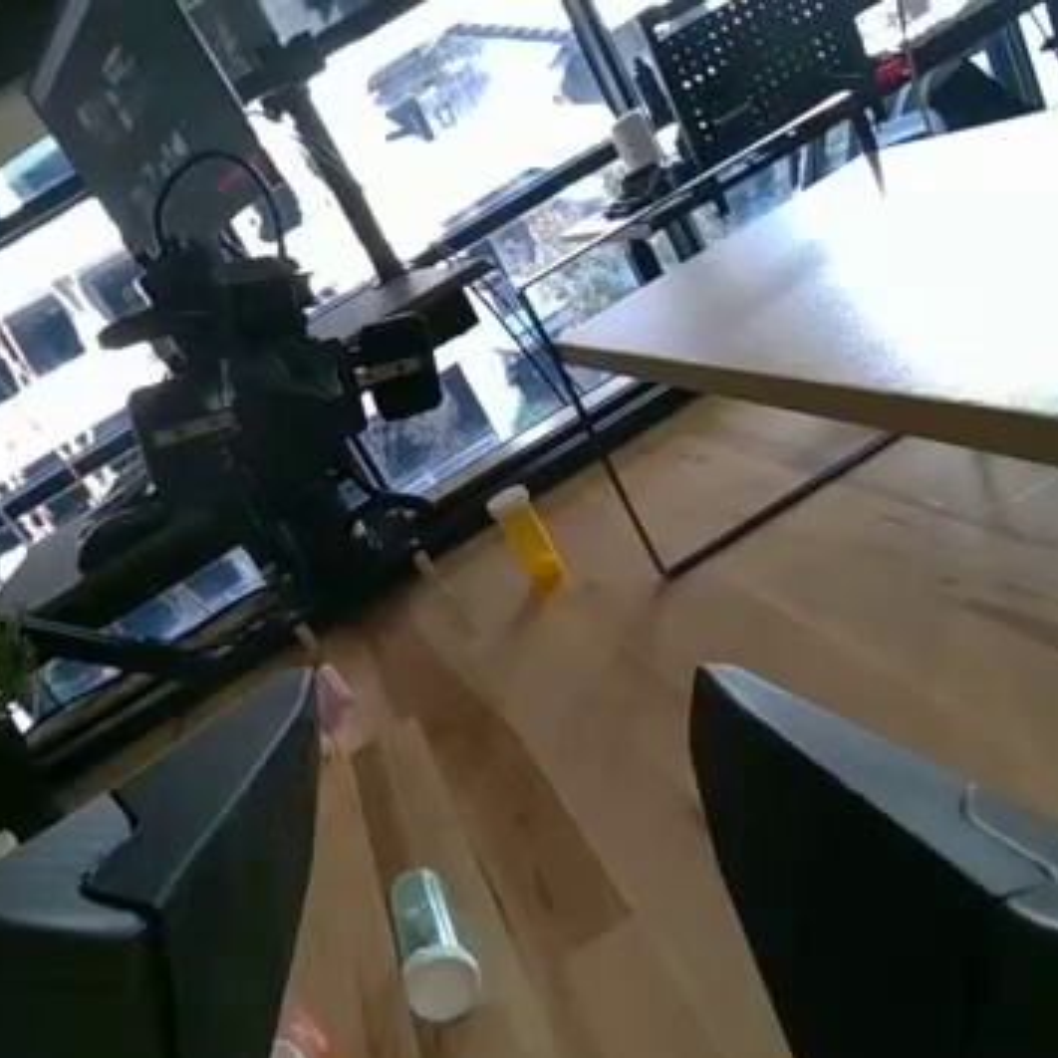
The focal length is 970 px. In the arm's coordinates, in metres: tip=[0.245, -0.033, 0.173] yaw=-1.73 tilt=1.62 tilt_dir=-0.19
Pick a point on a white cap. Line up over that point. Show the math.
White cap: pixel (440, 969)
Spot straight below the gripper: below the image
Offset right in the image ≈ -0.096 m
Offset up in the image ≈ 0.175 m
Image right, in the arm's axes = (cos(yaw), sin(yaw)) = (cos(-1.73), sin(-1.73)) = (-0.159, -0.987)
Image up, in the arm's axes = (-sin(yaw), cos(yaw)) = (0.987, -0.159)
Move = offset right * image right + offset up * image up = -0.096 * (-0.159, -0.987) + 0.175 * (0.987, -0.159) = (0.188, 0.067) m
Target = tip + move = (0.245, -0.033) + (0.188, 0.067) = (0.433, 0.034) m
Length of the move = sqrt(0.188^2 + 0.067^2) = 0.200 m
Lined up to begin with (within 0.02 m)? 0.200 >= 0.02, so no
